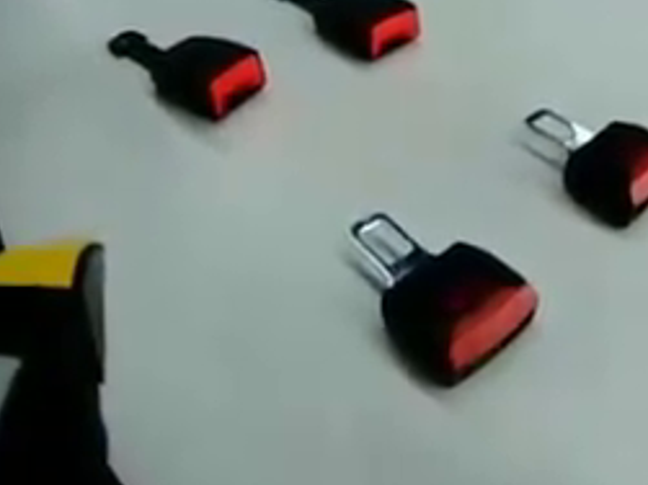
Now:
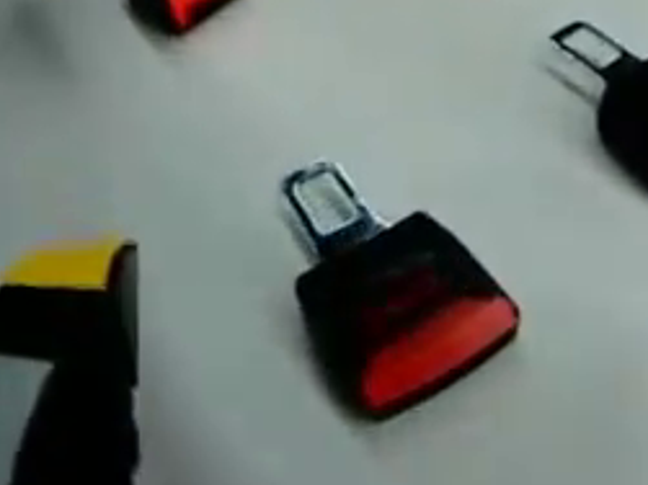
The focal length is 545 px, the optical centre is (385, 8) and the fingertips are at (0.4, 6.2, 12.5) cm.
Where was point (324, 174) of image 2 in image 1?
[379, 221]
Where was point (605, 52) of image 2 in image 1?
[565, 131]
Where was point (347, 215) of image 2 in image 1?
[403, 248]
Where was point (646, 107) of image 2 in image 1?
[599, 166]
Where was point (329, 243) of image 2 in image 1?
[396, 268]
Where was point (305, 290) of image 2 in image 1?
[387, 300]
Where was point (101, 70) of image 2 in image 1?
[147, 149]
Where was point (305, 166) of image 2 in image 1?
[364, 216]
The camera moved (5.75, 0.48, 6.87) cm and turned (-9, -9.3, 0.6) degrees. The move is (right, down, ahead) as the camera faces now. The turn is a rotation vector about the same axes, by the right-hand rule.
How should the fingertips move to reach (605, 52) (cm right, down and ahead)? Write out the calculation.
Match in image 1: (565, 131)
Lens distortion: significant, but it mostly cancels in the depth
Corrected for the turn = (565, 131) rotated by (9, 9.3, -0.6) degrees = (665, 46)
Disparity in x = 665 - 605 = 60 px
Pixels from centre = 665 - 385 = 280 px
Depth = (focal length * move right - pixels from centre * move ahead) / disparity = (545 * 5.75 - 280 * 6.87) / 60 = (3133.75 - 1923.6) / 60 = 1210.15 / 60 = 20.2 cm
Right of the camera ≈ 8.7 cm
Down from the camera ≈ 1.7 cm
Offset = (right, down, depth) - fingertips = (8.7, 1.7, 20.2) - (0.4, 6.2, 12.5) = (8.3, -4.5, 7.7) cm
Between the fingers? no
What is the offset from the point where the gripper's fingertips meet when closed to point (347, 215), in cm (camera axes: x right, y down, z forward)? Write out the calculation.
Match in image 1: (403, 248)
Lens distortion: significant, but it mostly cancels in the depth
Corrected for the turn = (403, 248) rotated by (9, 9.3, -0.6) degrees = (492, 154)
Disparity in x = 492 - 347 = 145 px
Pixels from centre = 492 - 385 = 107 px
Depth = (focal length * move right - pixels from centre * move ahead) / disparity = (545 * 5.75 - 107 * 6.87) / 145 = (3133.75 - 735.09) / 145 = 2398.66 / 145 = 16.5 cm
Right of the camera ≈ -1.2 cm
Down from the camera ≈ 6.6 cm
Offset = (right, down, depth) - fingertips = (-1.2, 6.6, 16.5) - (0.4, 6.2, 12.5) = (-1.6, 0.4, 4.0) cm
Between the fingers? no
